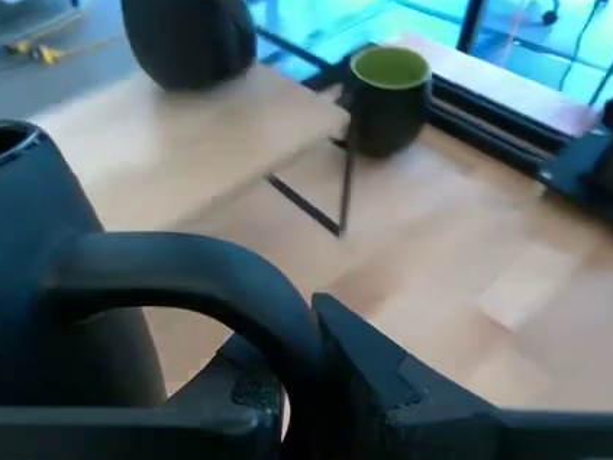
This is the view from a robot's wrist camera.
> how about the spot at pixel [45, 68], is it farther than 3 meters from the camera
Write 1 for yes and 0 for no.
0
